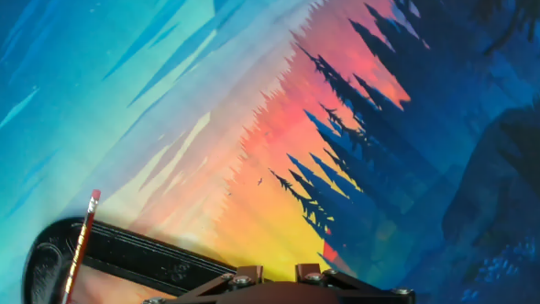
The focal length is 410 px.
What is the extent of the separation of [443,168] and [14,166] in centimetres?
44.1

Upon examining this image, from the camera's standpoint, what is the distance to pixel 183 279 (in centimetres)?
43.2

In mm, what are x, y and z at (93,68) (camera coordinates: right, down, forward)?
(-173, -82, 417)

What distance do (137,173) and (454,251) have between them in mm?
346

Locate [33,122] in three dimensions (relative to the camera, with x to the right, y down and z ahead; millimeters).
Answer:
(-237, -29, 424)

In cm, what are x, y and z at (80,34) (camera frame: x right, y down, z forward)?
(-18.4, -11.4, 41.3)

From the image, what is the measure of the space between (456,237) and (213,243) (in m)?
0.260

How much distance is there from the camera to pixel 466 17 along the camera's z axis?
15.98 inches

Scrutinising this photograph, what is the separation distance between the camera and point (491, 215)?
1.423 feet

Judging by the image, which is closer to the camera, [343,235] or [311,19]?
[311,19]

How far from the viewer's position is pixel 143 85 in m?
0.419

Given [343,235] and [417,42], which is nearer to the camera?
[417,42]

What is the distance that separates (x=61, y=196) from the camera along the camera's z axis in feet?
1.425

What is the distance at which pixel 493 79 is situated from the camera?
0.414m

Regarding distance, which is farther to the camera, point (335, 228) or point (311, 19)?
point (335, 228)

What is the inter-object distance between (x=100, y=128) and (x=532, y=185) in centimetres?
45.0

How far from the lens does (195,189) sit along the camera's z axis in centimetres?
43.3

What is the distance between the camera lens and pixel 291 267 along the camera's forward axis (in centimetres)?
44.3

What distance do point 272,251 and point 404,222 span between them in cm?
14.4

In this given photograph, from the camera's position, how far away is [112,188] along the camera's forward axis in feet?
1.421

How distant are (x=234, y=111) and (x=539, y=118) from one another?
0.312 metres
